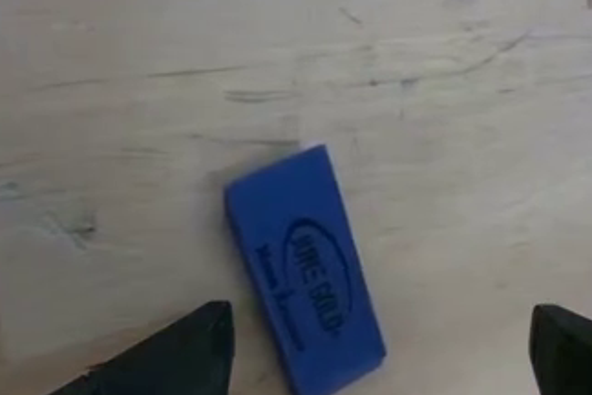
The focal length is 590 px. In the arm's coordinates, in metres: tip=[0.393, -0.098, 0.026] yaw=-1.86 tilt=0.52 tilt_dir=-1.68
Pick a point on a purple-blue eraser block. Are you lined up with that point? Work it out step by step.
Purple-blue eraser block: at (284, 205)
Where the gripper would land: (357, 311)
Error right in the picture ~ -0.015 m
Error up in the picture ~ 0.023 m
Picture right, in the arm's axes = (cos(yaw), sin(yaw)) = (cos(-1.86), sin(-1.86)) = (-0.285, -0.958)
Picture up, in the arm's axes = (-sin(yaw), cos(yaw)) = (0.958, -0.285)
Move = error right * picture right + error up * picture up = -0.015 * (-0.285, -0.958) + 0.023 * (0.958, -0.285) = (0.026, 0.008) m
Target = tip + move = (0.393, -0.098) + (0.026, 0.008) = (0.419, -0.090) m
Distance to move = sqrt(0.026**2 + 0.008**2) = 0.027 m
Lined up (within 0.02 m)? 0.027 >= 0.02, so no
